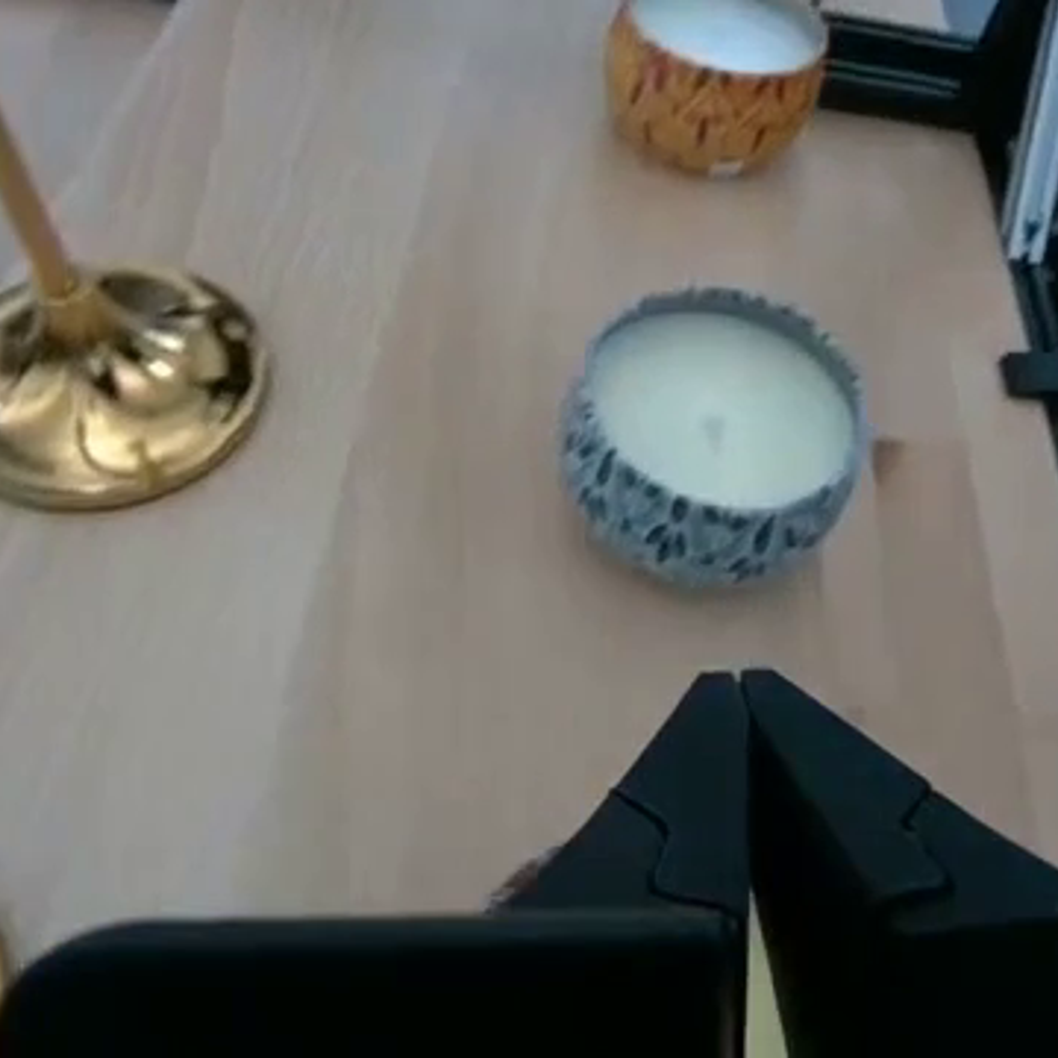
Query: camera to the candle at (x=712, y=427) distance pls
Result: Somewhere near 0.194 meters.
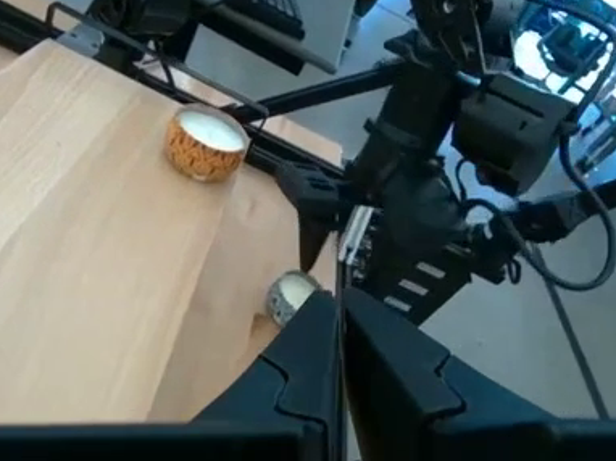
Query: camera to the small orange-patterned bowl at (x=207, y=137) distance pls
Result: Somewhere near 0.393 meters.
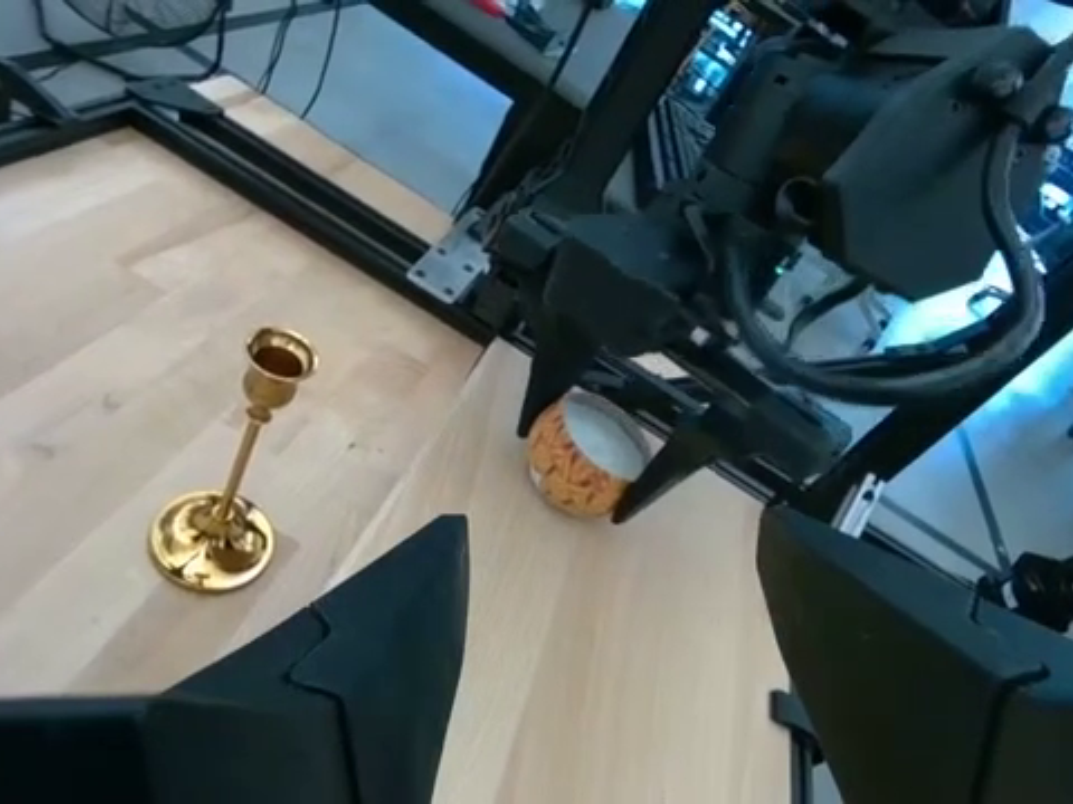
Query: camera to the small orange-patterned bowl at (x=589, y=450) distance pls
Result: Somewhere near 0.346 meters.
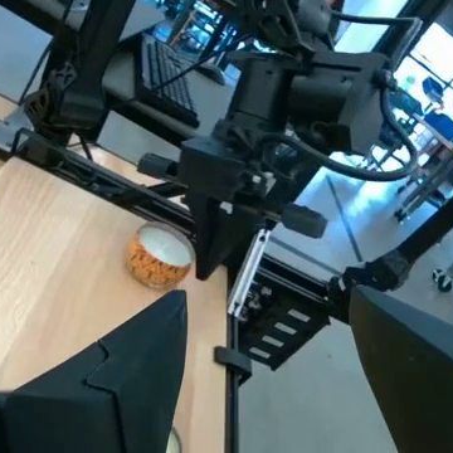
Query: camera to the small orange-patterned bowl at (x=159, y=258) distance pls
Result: Somewhere near 0.359 meters.
